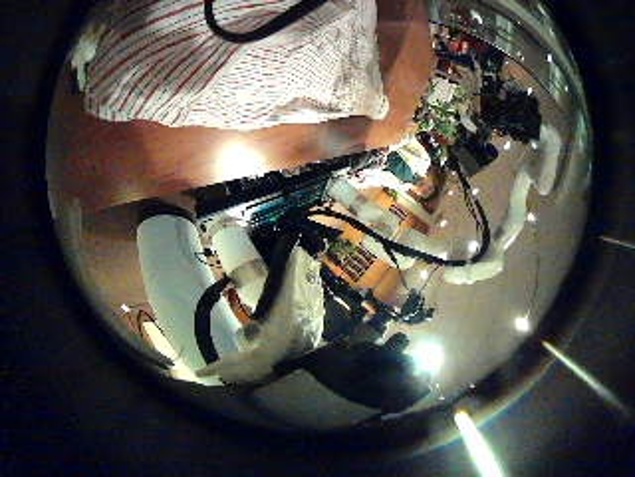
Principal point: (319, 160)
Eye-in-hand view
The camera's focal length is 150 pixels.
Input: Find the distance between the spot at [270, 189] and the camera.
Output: The camera is 41.2 cm from the spot at [270, 189].
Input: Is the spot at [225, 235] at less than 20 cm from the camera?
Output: No.
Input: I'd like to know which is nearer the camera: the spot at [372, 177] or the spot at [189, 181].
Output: The spot at [189, 181], I think.
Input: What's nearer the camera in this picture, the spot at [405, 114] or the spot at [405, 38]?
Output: The spot at [405, 38], by the look of it.
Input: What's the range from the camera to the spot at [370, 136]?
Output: I'd say 51.0 cm.
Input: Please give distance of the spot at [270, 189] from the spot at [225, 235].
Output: Approximately 17.3 cm.
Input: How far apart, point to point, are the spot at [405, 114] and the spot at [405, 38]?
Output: Best guess: 42.8 cm.
